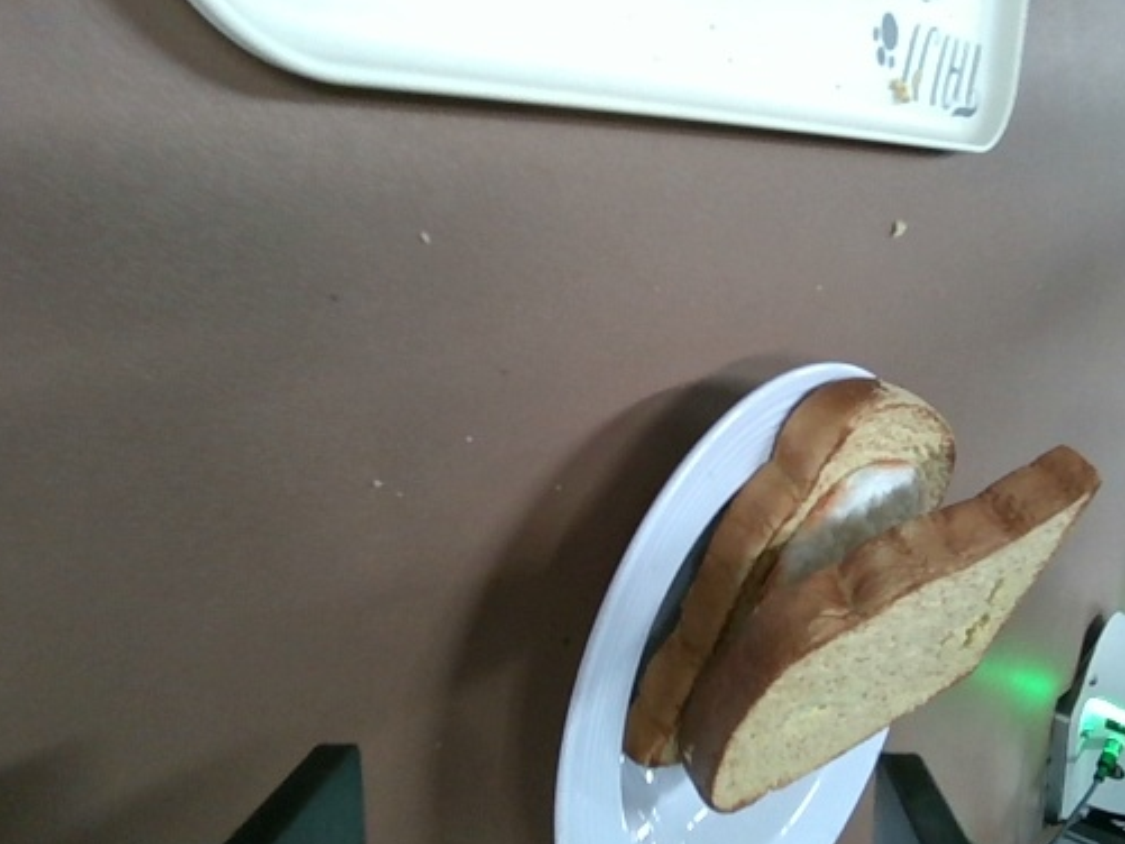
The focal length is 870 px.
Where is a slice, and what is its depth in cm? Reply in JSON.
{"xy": [854, 643], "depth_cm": 24.3}
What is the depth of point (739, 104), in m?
0.268
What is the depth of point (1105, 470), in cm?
75.3
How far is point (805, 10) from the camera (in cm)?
28.6
